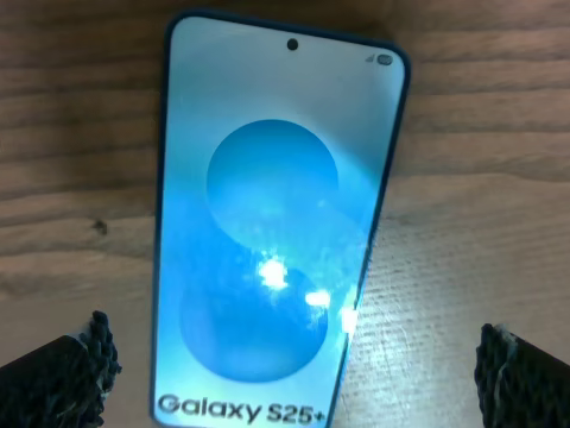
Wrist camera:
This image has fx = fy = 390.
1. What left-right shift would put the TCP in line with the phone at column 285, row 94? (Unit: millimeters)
4 millimeters to the left
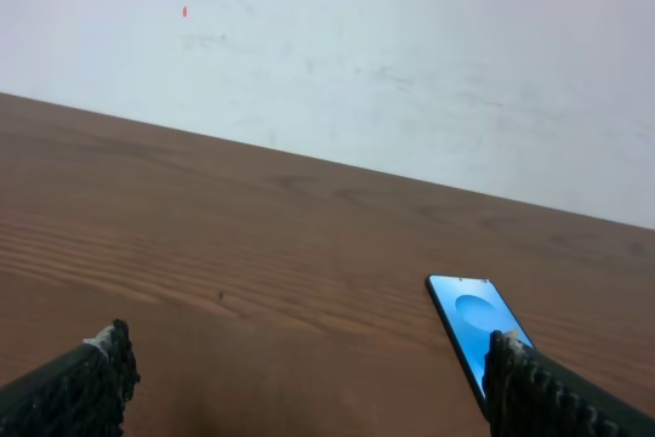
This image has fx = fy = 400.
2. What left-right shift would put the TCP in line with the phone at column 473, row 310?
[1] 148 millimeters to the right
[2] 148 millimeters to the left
1
